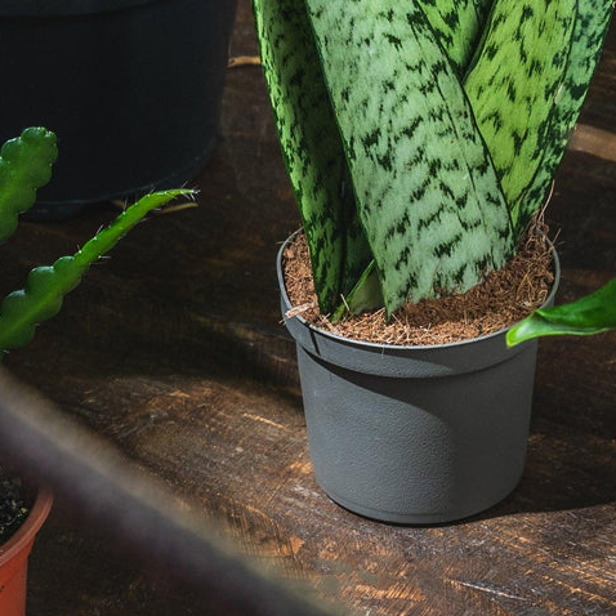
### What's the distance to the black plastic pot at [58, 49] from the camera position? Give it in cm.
96.7cm

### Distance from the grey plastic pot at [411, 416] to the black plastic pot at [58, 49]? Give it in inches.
8.0in

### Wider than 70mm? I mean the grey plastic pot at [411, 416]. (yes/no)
yes

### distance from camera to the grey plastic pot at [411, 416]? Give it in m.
0.858m

